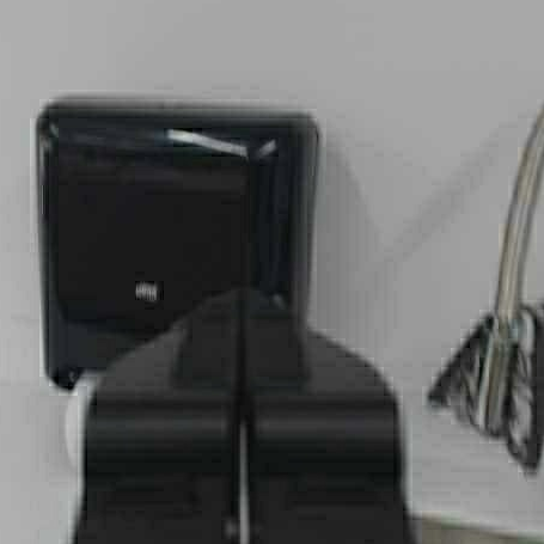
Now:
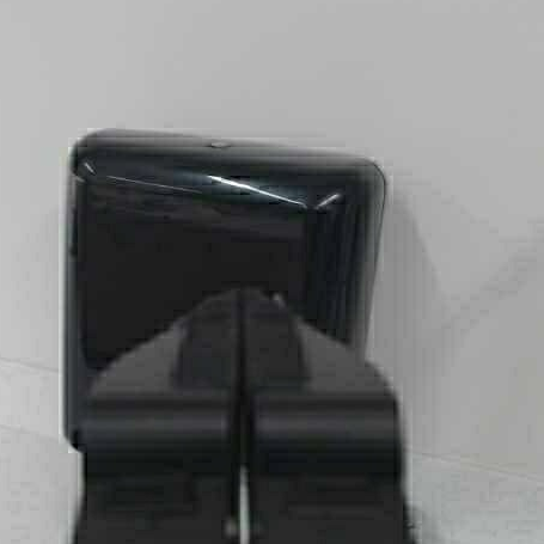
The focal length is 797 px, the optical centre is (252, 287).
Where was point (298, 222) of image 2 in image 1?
[241, 175]
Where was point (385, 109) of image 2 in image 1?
[318, 71]
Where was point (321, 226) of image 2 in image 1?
[261, 178]
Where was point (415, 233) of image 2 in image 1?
[350, 181]
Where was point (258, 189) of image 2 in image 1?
[206, 145]
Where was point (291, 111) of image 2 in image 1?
[235, 76]
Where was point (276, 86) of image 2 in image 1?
[221, 54]
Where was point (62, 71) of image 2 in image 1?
[25, 47]
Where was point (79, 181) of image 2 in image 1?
[47, 144]
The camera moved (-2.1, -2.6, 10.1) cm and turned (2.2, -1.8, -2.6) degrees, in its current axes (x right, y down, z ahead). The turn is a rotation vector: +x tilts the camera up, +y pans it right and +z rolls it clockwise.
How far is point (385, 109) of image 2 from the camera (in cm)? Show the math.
Match in image 1: (318, 71)
Lens distortion: small
With the camera's turn undone = (318, 71) rotated by (-2.2, 1.8, 2.6) degrees = (352, 107)
Parallax in x = 352 − 385 = -33 px
Pixels from centre = 352 − 252 = 100 px
Depth = (focal length × move right − pixels from centre × move ahead) / parallax = (797 × (-2.1) − 100 × 10.1) / (-33) = (-1673.7 − 1010) / (-33) = -2683.7 / (-33) = 81.3 cm
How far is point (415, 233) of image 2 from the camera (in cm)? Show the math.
Match in image 1: (350, 181)
Lens distortion: small
With the camera's turn undone = (350, 181) rotated by (-2.2, 1.8, 2.6) degrees = (379, 217)
Parallax in x = 379 − 415 = -36 px
Pixels from centre = 379 − 252 = 127 px
Depth = (focal length × move right − pixels from centre × move ahead) / parallax = (797 × (-2.1) − 127 × 10.1) / (-36) = (-1673.7 − 1282.7) / (-36) = -2956.4 / (-36) = 82.1 cm
